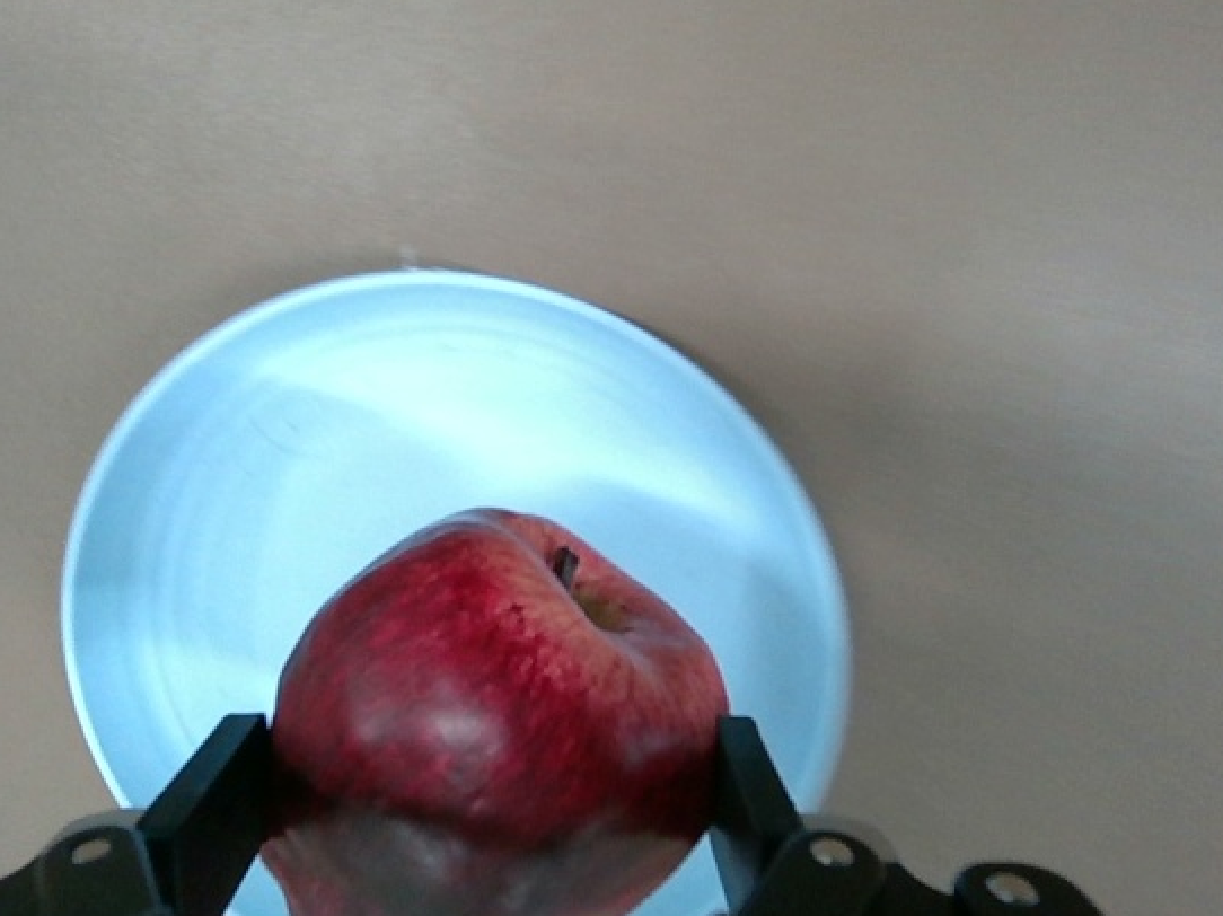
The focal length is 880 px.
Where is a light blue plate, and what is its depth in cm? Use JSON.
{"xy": [357, 409], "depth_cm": 22.1}
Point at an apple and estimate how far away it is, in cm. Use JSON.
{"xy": [497, 709], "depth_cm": 12.4}
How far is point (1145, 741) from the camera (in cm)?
23.2
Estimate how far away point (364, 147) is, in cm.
21.5
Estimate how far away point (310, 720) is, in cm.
13.2
